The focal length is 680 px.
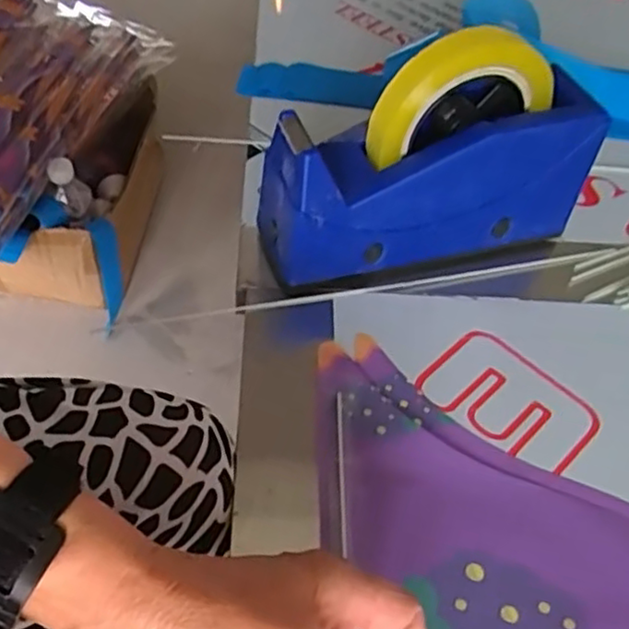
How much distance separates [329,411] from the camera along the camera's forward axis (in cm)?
38.4

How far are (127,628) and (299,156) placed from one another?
25.7cm

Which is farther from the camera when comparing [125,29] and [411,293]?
[125,29]

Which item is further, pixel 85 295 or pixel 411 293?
pixel 85 295

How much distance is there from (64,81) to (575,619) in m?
0.90

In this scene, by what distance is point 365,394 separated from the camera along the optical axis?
39.3cm

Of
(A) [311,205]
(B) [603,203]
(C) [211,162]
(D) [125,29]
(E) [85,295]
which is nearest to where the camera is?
(A) [311,205]

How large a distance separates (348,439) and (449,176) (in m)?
0.17

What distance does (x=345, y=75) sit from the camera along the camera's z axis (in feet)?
2.01

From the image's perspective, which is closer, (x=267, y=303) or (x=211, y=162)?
(x=267, y=303)

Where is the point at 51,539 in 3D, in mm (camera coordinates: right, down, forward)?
(-94, 80, 230)

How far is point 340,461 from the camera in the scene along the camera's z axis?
0.36 meters

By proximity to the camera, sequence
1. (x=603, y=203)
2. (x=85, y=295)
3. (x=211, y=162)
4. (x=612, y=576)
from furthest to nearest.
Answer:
(x=211, y=162)
(x=85, y=295)
(x=603, y=203)
(x=612, y=576)

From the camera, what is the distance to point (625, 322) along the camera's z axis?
0.45 metres

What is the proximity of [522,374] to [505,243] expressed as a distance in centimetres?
10.1

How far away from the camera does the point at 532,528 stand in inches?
13.87

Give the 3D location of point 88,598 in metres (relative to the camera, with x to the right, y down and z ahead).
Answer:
(-0.081, 0.101, 0.229)

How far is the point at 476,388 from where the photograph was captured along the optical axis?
0.41 meters

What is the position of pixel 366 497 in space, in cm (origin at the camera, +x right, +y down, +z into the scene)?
(2.7, 9.7, 35.4)

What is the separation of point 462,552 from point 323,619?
117 millimetres

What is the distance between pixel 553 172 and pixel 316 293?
6.51 inches

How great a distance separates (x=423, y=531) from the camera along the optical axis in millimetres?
346

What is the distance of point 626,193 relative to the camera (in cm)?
53.9
